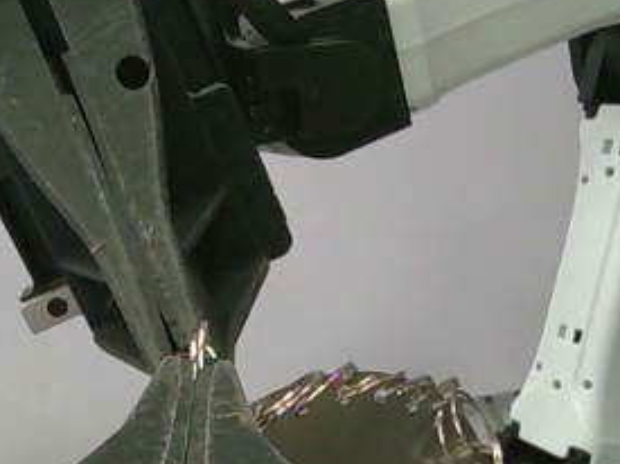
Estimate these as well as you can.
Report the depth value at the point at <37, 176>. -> approximately 19.8 centimeters
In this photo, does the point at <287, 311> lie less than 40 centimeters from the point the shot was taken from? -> no
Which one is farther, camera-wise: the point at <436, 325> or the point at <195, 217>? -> the point at <436, 325>
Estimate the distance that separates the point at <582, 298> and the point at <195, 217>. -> approximately 31.8 centimeters
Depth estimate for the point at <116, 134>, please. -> approximately 20.0 centimeters
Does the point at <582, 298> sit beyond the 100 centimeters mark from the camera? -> no
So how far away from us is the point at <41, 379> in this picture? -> approximately 81.9 centimeters
